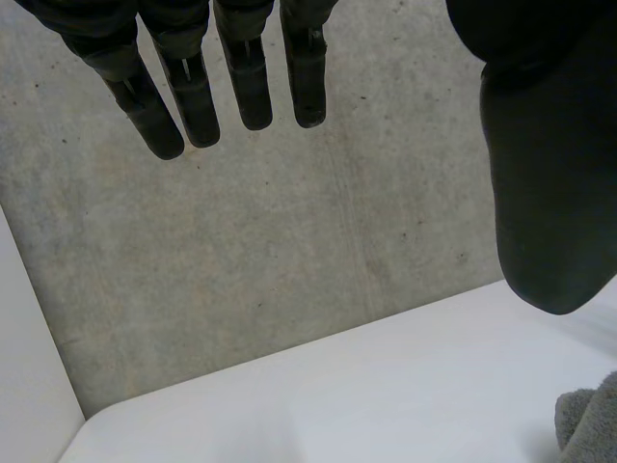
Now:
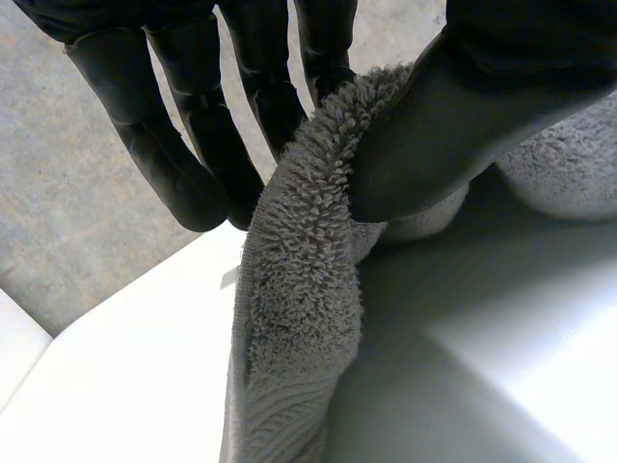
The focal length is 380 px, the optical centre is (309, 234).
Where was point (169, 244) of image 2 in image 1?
[224, 358]
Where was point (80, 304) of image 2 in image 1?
[121, 390]
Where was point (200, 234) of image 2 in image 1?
[255, 358]
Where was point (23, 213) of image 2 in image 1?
[107, 293]
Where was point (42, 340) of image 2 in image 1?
[75, 420]
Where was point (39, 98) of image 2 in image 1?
[162, 200]
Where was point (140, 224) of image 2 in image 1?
[204, 331]
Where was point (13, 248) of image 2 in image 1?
[86, 321]
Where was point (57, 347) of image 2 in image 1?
[87, 441]
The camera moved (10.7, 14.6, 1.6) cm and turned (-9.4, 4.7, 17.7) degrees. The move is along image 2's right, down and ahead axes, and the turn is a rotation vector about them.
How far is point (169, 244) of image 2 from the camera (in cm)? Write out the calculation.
Match in image 1: (224, 358)
Lens distortion: small
With the camera's turn undone = (224, 358) rotated by (9.4, -4.7, -17.7) degrees = (227, 318)
Disparity in y = 318 - 244 = 74 px
Pixels from centre = 318 - 234 = 84 px
Depth = (focal length * move down - pixels from centre * move ahead) / disparity = (380 * 14.6 - 84 * 1.6) / 74 = (5548 - 134.4) / 74 = 5413.6 / 74 = 73.2 cm
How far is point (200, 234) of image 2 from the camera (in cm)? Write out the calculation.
Match in image 1: (255, 358)
Lens distortion: small
With the camera's turn undone = (255, 358) rotated by (9.4, -4.7, -17.7) degrees = (256, 309)
Disparity in y = 309 - 234 = 75 px
Pixels from centre = 309 - 234 = 75 px
Depth = (focal length * move down - pixels from centre * move ahead) / disparity = (380 * 14.6 - 75 * 1.6) / 75 = (5548 - 120) / 75 = 5428 / 75 = 72.4 cm
